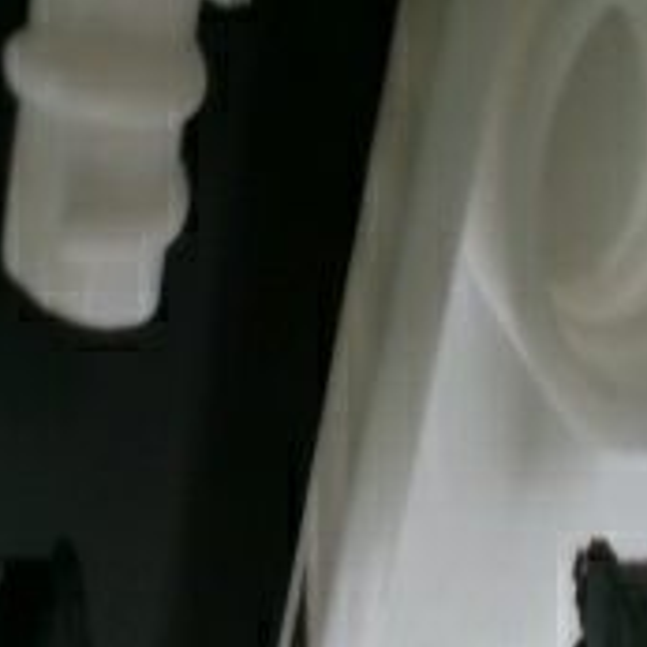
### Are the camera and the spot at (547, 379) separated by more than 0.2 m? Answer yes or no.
No

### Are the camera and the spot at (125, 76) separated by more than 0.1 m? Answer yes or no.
No

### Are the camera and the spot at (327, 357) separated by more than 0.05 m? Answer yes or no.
Yes

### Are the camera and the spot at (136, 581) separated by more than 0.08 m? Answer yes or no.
Yes

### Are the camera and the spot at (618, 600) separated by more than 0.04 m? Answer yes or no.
Yes

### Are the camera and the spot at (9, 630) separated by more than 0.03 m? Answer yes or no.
Yes

